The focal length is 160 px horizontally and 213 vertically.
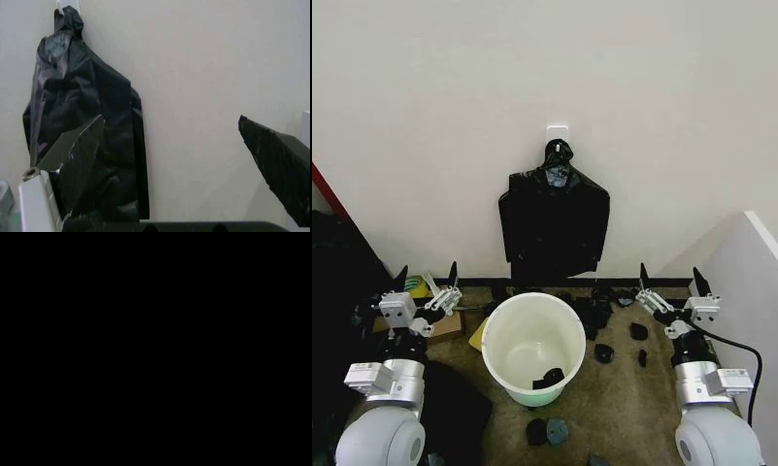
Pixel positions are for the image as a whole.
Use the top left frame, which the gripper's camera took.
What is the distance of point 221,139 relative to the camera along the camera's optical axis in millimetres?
396

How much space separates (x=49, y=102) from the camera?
12.61 inches

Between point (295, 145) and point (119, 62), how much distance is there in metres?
0.349

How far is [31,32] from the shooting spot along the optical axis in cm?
37.2

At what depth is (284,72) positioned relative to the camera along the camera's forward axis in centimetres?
35.5

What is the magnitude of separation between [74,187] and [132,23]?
0.330 meters

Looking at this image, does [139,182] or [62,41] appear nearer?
[62,41]

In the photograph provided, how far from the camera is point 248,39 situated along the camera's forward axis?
34.6 cm

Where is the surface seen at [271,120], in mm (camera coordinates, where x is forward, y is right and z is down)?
(378, 291, 8)

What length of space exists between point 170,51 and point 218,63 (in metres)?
0.111

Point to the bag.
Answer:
(82, 87)

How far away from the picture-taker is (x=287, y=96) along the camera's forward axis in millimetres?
365

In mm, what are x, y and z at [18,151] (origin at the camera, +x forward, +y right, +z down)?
(440, -380, 75)

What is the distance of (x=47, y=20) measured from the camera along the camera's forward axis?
365 mm

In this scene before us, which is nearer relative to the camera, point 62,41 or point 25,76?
point 62,41

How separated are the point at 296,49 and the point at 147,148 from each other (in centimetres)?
38.1

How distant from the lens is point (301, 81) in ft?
1.171
